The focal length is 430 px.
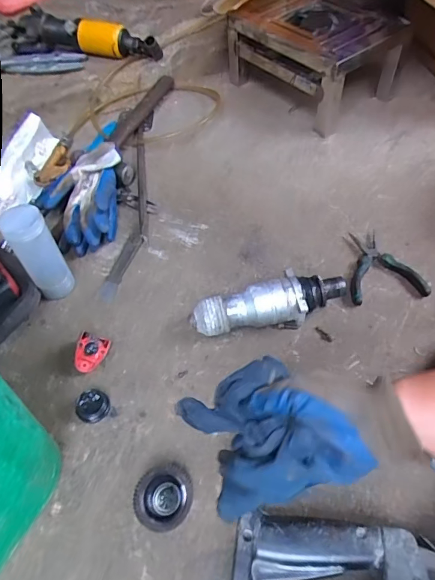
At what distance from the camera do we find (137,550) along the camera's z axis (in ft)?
1.530

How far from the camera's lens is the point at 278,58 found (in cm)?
90.1

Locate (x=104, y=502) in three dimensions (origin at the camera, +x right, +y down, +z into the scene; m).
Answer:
(-0.129, 0.243, 0.494)

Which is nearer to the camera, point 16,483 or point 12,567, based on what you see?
point 16,483

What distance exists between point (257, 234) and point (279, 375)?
398 millimetres

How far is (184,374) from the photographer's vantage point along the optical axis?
1.940 feet

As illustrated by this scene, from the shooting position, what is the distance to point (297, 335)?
0.613 meters

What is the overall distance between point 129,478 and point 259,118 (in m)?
0.779

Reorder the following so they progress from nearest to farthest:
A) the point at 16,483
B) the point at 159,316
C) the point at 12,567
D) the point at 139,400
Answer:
1. the point at 16,483
2. the point at 12,567
3. the point at 139,400
4. the point at 159,316

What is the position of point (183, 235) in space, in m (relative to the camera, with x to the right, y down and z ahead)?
(-0.059, -0.096, 0.753)

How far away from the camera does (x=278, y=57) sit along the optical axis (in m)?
0.905

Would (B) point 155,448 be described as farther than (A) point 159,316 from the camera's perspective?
No

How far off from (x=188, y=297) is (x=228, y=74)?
0.676 metres

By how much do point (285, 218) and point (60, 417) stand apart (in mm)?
474

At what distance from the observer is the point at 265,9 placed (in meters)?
0.925

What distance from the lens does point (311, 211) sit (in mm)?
758

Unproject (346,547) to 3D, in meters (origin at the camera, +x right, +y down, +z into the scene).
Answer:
(0.121, 0.241, 0.405)

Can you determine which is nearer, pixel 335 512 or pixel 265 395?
pixel 265 395

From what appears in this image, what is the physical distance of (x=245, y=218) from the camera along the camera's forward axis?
0.760 meters

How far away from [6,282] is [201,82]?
72.0 centimetres

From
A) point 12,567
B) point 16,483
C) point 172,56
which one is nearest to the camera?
point 16,483

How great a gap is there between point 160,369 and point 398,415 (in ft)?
1.140

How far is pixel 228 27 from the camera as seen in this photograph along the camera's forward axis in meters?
1.011
